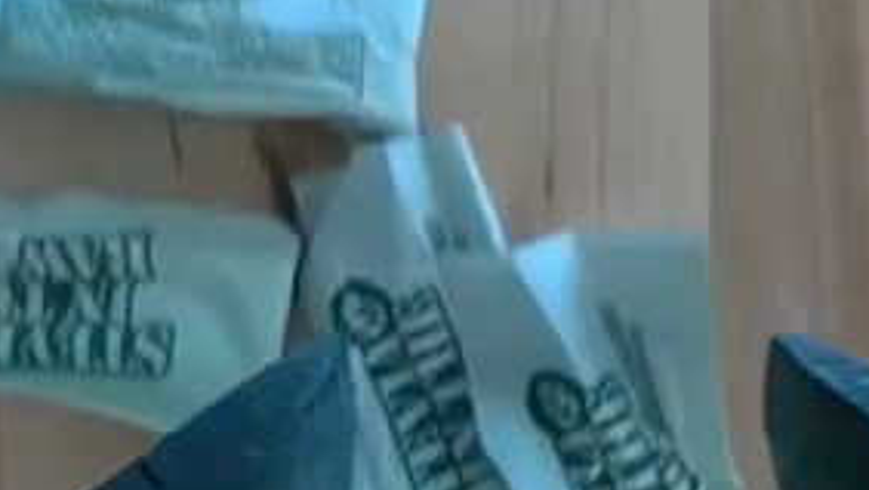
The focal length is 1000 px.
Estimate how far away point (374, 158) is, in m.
0.118
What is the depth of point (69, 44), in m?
0.114
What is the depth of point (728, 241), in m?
0.124
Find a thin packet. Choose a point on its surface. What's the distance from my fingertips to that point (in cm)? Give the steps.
Where the fingertips would meet: at (573, 371), depth: about 10.9 cm
Thin packet: at (87, 303), depth: about 12.0 cm
Forward = object depth - fingertip depth = 12.0 - 10.9 = 1.1 cm
Right of the fingertips: about -5.7 cm
Down from the fingertips: about -0.6 cm
Straight-line distance = sqrt(forward^2 + right^2 + down^2) = sqrt(1.1^2 + (-5.7)^2 + (-0.6)^2) = 5.8 cm
